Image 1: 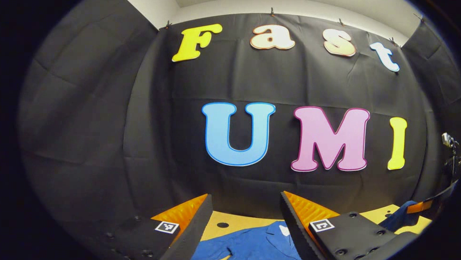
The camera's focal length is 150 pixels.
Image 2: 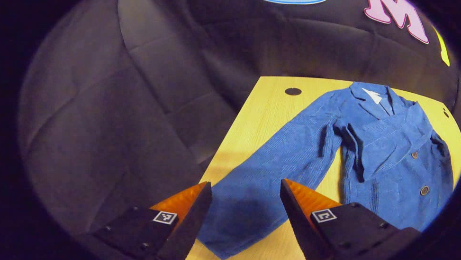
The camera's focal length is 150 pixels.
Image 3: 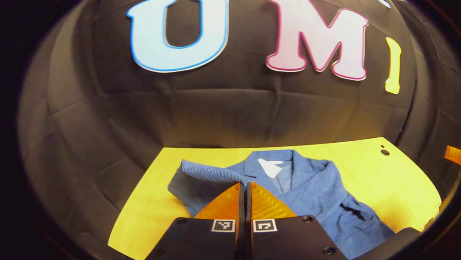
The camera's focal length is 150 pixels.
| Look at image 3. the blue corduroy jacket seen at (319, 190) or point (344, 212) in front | Point (344, 212). |
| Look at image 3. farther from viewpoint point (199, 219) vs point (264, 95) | Point (264, 95). |
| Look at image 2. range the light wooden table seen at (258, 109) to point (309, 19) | 38.4 cm. |
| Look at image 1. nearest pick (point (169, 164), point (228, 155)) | Point (228, 155). |
